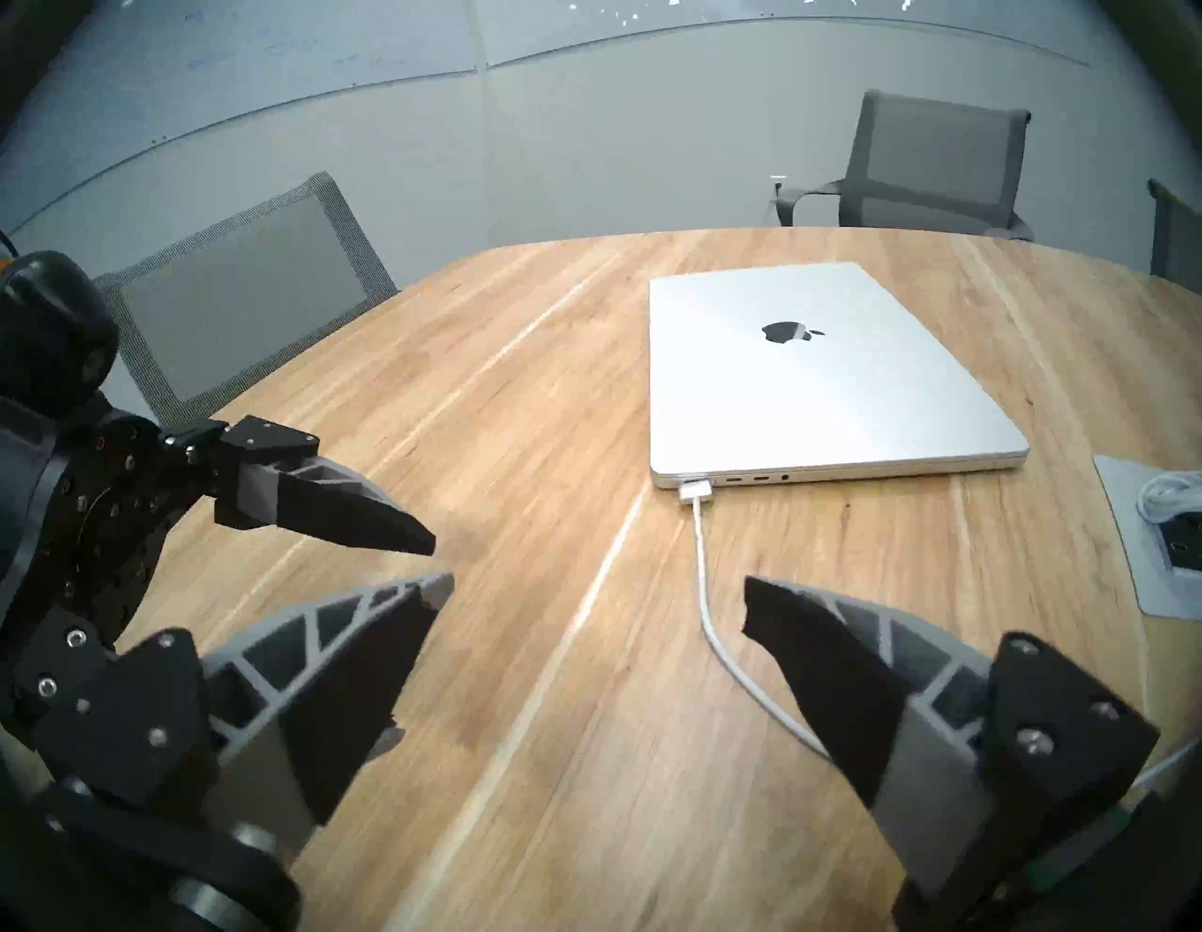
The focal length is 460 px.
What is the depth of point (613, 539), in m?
0.243
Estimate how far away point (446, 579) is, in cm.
10.9
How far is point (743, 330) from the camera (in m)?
0.363
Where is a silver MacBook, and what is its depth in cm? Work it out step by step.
Pixel: (790, 373)
Edge pixels: (650, 382), (958, 363)
Span in pixels = √((958 - 650)² + (382 - 363)²) = 309 px
Real span ≈ 21.6 cm
Distance = focal length · real span / span in pixels = 460 · 21.6 / 309 = 32.2 cm
